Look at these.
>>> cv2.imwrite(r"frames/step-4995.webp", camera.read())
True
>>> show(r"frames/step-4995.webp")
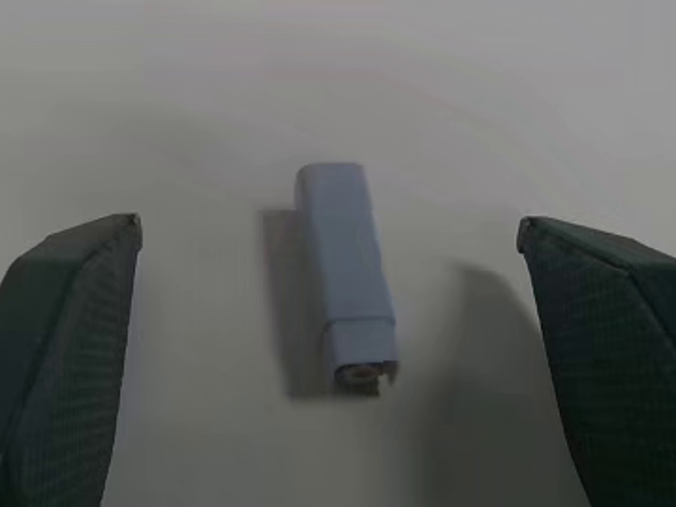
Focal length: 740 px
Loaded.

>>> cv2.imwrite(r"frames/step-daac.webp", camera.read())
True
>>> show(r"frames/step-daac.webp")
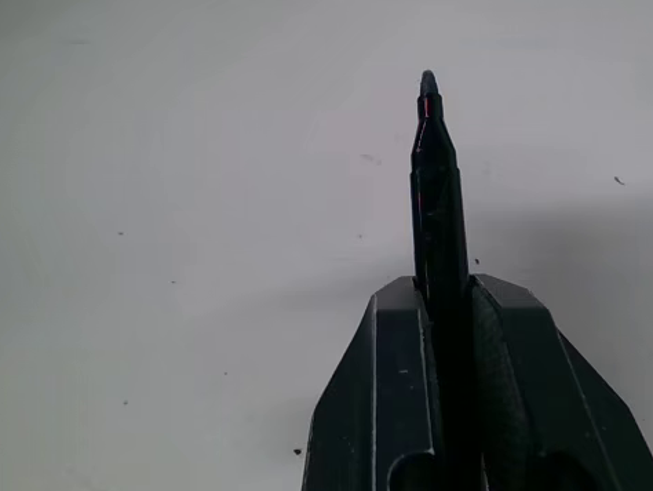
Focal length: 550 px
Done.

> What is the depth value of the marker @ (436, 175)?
The depth is 9.6 cm.
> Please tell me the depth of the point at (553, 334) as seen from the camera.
Close to 6.8 cm.
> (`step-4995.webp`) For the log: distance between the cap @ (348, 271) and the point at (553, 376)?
They're about 2.9 cm apart.
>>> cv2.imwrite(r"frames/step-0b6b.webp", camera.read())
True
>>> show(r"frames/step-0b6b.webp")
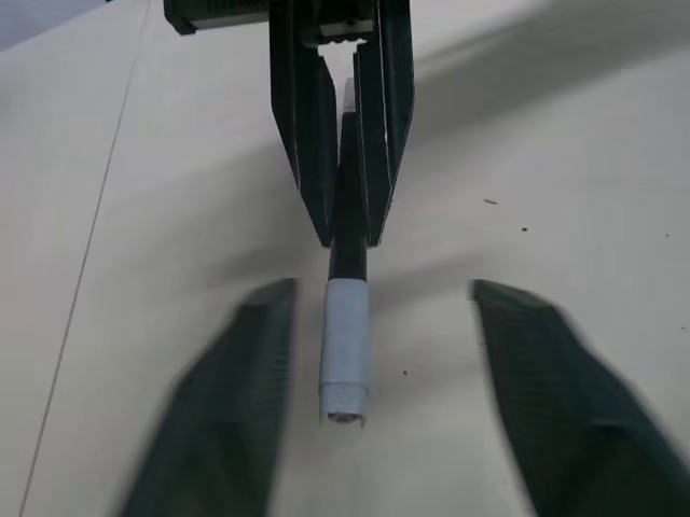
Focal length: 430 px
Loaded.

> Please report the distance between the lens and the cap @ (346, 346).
Depth: 10.0 cm.
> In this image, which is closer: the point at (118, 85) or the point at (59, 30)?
The point at (118, 85), it seems.
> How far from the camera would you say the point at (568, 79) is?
Maybe 20.5 cm.
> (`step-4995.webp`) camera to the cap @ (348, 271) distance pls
Close to 9.9 cm.
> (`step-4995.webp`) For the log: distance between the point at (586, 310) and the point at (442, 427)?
The distance is about 2.5 cm.
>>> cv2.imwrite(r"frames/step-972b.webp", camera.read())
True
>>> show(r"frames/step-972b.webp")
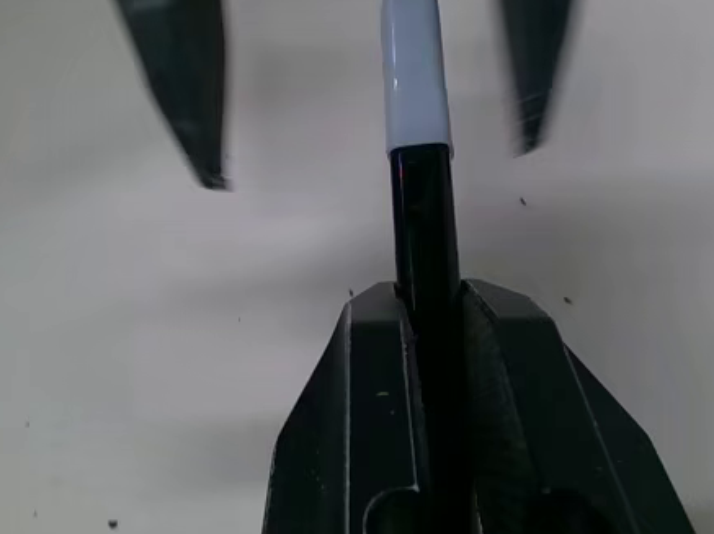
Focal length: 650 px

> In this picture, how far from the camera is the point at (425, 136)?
Estimated at 9.8 cm.
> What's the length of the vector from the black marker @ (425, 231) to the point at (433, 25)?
My estimate is 3.6 cm.
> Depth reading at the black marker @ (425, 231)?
9.5 cm or so.
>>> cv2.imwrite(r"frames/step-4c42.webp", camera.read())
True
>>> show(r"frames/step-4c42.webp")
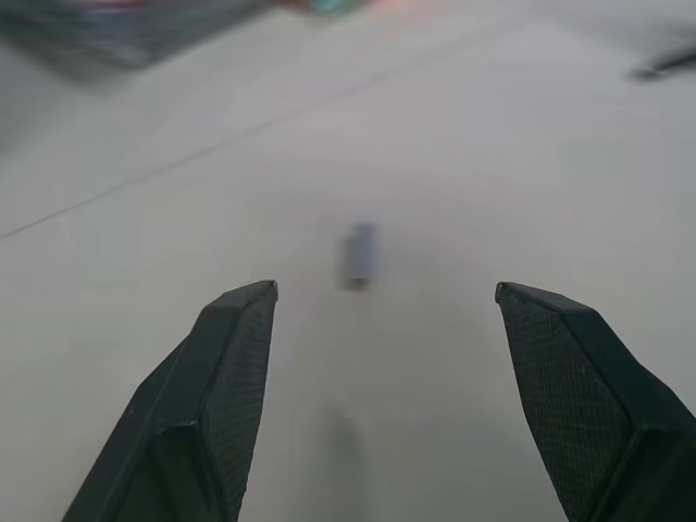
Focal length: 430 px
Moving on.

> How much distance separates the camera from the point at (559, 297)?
Somewhere near 8.6 cm.
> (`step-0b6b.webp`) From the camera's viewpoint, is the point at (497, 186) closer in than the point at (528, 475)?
No.
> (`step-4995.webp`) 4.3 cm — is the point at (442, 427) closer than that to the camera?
No.
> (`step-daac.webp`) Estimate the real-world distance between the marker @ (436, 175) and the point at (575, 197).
Around 9.1 cm.
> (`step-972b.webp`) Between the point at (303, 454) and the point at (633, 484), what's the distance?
Estimated: 3.2 cm.
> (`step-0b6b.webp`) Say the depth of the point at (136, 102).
33.5 cm or so.
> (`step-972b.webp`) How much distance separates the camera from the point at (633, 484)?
Somewhere near 6.1 cm.
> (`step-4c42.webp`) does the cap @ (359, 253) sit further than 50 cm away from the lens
No.
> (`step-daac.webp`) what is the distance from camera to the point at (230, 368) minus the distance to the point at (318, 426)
The gap is 9.2 cm.
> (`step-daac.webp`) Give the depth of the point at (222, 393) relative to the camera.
Maybe 15.3 cm.
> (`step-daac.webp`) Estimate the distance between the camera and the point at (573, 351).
It's 6.8 cm away.
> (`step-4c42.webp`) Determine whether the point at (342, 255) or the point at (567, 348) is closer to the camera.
The closer one is the point at (567, 348).
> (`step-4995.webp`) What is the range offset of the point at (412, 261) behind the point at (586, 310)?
2.7 cm.
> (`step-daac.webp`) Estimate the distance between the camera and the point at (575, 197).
I'd estimate 16.6 cm.
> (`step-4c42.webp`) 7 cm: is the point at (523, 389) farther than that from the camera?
Yes.
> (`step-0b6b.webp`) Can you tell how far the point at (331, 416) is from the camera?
Depth: 9.3 cm.
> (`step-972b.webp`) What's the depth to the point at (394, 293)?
Approximately 9.6 cm.
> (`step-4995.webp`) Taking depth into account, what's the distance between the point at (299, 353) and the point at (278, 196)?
Just about 2.8 cm.
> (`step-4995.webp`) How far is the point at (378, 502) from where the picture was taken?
9.4 cm from the camera.
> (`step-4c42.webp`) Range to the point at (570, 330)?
Close to 7.2 cm.
